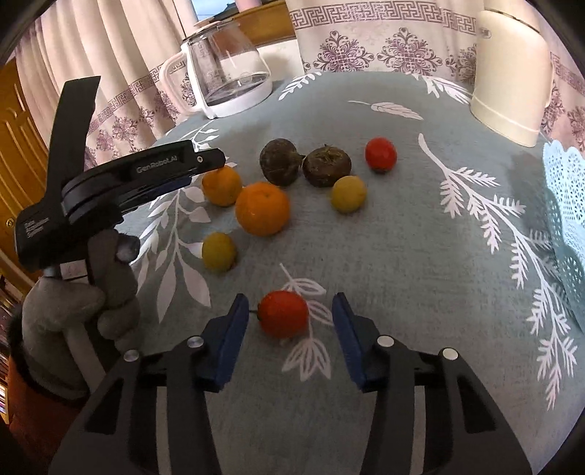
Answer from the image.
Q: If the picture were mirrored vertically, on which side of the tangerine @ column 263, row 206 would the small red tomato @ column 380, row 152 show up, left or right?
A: Right.
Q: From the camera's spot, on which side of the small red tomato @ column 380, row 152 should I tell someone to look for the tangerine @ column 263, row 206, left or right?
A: Left.
